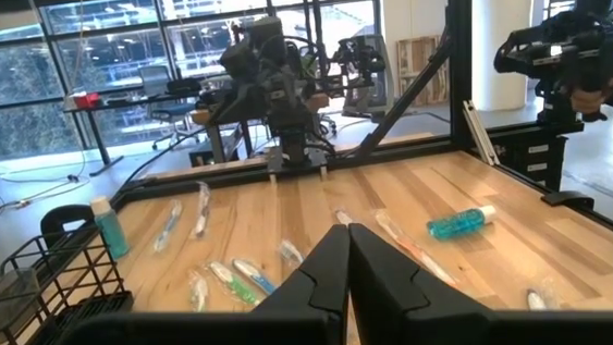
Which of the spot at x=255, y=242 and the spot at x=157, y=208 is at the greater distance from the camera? The spot at x=157, y=208, by depth.
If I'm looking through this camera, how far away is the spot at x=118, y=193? It's roughly 754 mm from the lens.
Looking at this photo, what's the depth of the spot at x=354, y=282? Close to 89 mm.
